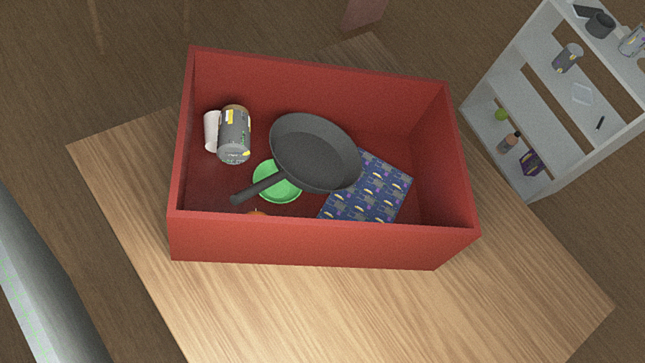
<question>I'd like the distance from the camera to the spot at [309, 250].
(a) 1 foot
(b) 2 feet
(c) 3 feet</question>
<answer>(c) 3 feet</answer>
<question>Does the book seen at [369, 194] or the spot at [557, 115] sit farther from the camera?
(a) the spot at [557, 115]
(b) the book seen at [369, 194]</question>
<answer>(a) the spot at [557, 115]</answer>
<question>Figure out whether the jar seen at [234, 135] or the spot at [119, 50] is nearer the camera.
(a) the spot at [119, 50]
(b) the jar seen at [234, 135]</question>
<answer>(b) the jar seen at [234, 135]</answer>
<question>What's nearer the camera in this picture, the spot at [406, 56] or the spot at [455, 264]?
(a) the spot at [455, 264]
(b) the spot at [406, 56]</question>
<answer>(a) the spot at [455, 264]</answer>
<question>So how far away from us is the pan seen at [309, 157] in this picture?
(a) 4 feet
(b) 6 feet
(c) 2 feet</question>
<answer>(a) 4 feet</answer>
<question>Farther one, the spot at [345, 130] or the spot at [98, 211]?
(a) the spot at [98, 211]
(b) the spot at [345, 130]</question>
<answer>(a) the spot at [98, 211]</answer>
